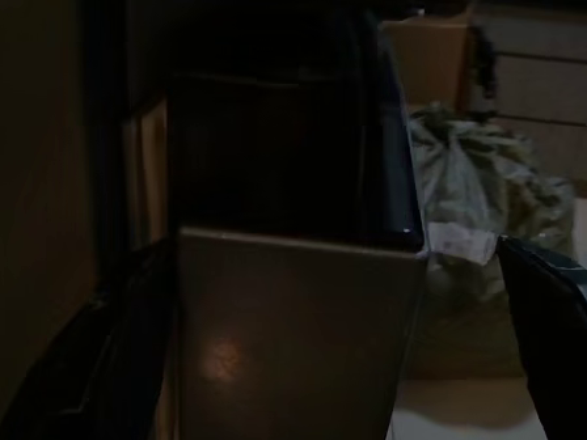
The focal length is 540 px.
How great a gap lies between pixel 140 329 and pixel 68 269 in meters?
0.036

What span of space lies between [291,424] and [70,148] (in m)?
0.071

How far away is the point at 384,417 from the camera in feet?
0.358

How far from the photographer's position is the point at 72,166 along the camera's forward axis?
0.329 ft

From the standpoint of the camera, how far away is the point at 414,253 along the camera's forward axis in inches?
3.55

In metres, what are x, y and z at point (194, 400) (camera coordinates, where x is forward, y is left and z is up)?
(0.109, 0.020, -0.036)

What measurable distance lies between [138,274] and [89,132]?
1.14 inches

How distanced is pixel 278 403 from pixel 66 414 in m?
0.051

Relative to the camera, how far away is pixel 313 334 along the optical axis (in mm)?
100

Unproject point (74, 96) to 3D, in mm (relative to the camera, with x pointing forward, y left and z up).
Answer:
(97, 40, 23)

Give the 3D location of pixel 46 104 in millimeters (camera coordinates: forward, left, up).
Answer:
(97, 46, 21)

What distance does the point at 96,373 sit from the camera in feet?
0.234

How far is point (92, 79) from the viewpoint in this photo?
0.096m

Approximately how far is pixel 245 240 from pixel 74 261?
4.2cm

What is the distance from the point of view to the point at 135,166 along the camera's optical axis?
101mm

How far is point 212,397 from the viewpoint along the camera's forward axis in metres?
0.109

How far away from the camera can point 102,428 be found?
0.233ft

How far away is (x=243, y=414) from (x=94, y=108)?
6.8 cm
